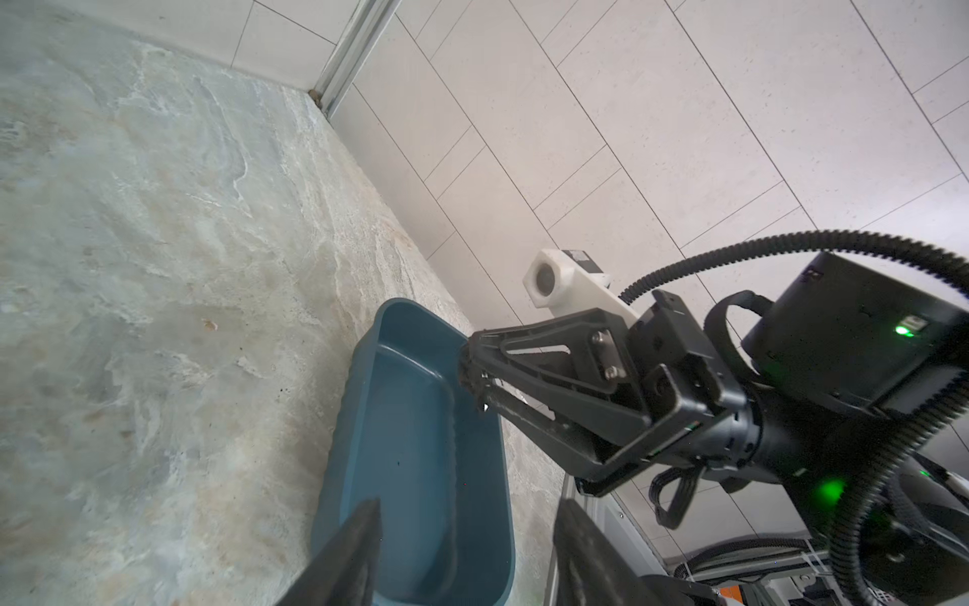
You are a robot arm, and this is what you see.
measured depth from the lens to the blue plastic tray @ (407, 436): 34.4 cm
